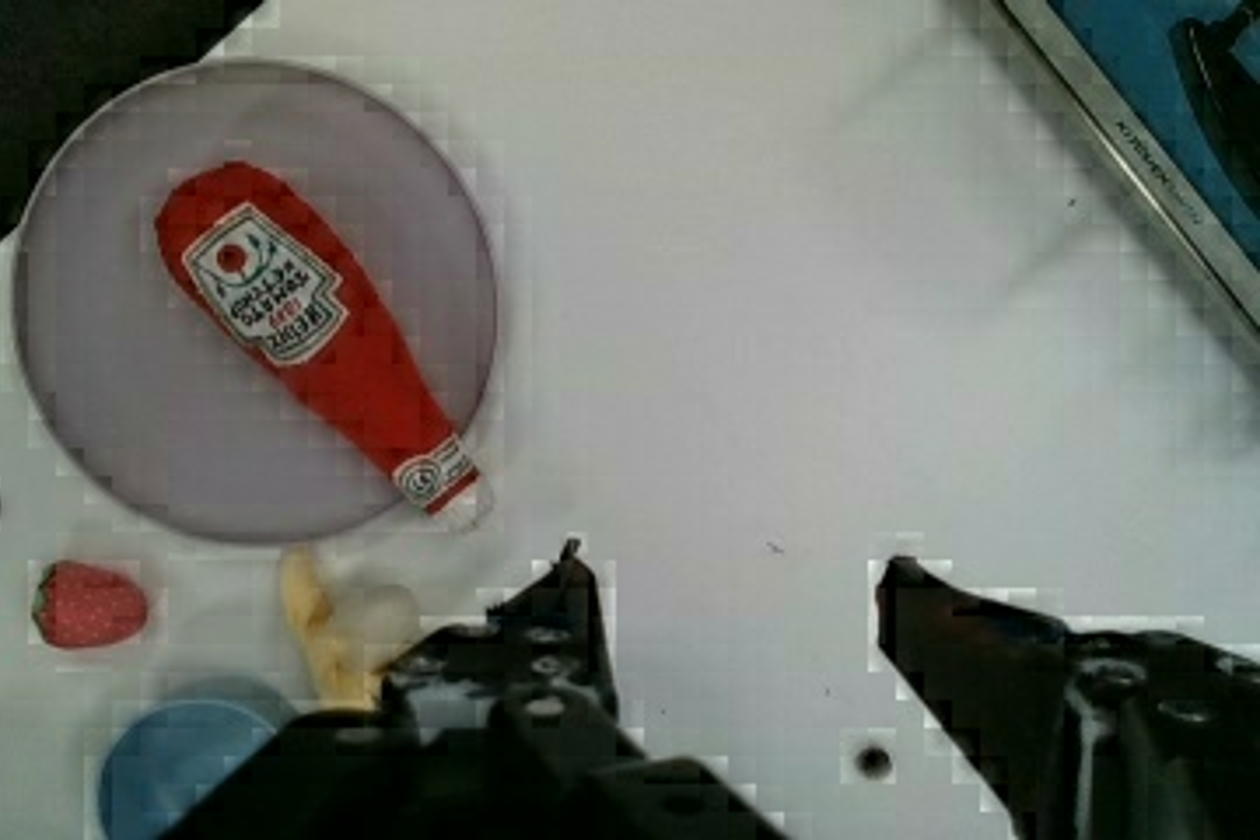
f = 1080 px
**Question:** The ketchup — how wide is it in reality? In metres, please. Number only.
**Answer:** 0.061

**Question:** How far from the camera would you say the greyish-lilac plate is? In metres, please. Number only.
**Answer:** 0.544

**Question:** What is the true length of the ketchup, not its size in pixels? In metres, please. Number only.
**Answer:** 0.207

